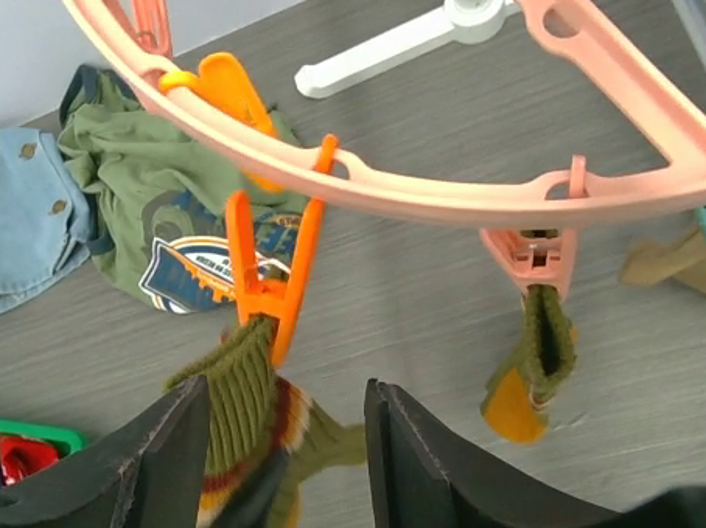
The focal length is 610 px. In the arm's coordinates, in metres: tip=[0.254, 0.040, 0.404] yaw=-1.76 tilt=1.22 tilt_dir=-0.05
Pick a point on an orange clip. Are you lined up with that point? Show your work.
Orange clip: pixel (263, 298)
Going straight down, the gripper lands at: (459, 489)
Error right in the picture ~ -0.026 m
Error up in the picture ~ 0.044 m
Picture right, in the arm's axes = (cos(yaw), sin(yaw)) = (cos(-1.76), sin(-1.76)) = (-0.188, -0.982)
Picture up, in the arm's axes = (-sin(yaw), cos(yaw)) = (0.982, -0.188)
Move = error right * picture right + error up * picture up = -0.026 * (-0.188, -0.982) + 0.044 * (0.982, -0.188) = (0.048, 0.017) m
Target = tip + move = (0.254, 0.040) + (0.048, 0.017) = (0.302, 0.057) m
Length of the move = sqrt(0.048**2 + 0.017**2) = 0.051 m
Lined up (within 0.02 m)? 0.051 >= 0.02, so no
